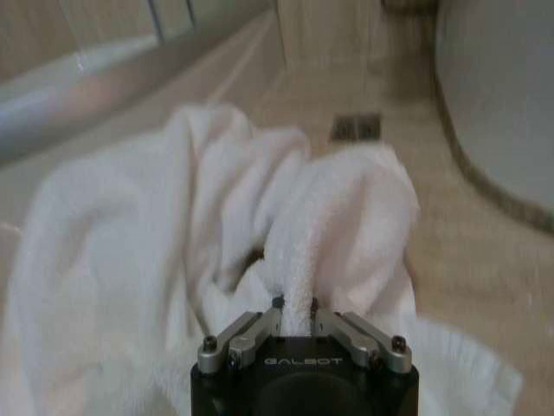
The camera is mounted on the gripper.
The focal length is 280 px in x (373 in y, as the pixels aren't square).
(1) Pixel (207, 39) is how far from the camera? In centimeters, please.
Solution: Pixel (207, 39) sits about 59.5 cm away.
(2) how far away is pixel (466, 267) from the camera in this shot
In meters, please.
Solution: Its depth is about 0.322 m.
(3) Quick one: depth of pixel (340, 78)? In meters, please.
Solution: I'd say 0.770 m.
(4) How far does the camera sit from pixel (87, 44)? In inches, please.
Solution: I'd estimate 43.0 in.
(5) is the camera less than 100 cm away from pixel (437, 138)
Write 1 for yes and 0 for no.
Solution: 1
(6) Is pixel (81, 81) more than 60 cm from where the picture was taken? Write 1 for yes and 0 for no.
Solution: 0
